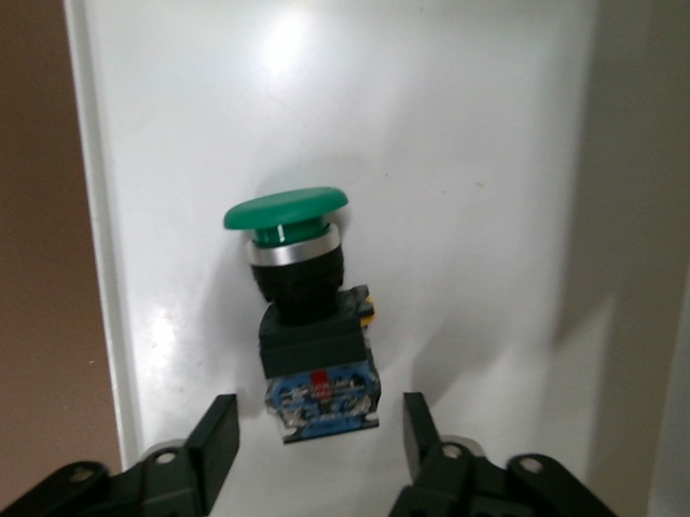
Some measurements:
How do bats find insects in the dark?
Many bats make high-pitched calls and listen for the echoes.
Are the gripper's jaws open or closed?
Open
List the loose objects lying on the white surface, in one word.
Button
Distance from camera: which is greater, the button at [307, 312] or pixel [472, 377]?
pixel [472, 377]
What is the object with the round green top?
It is a push button switch with a mushroom-shaped cap.
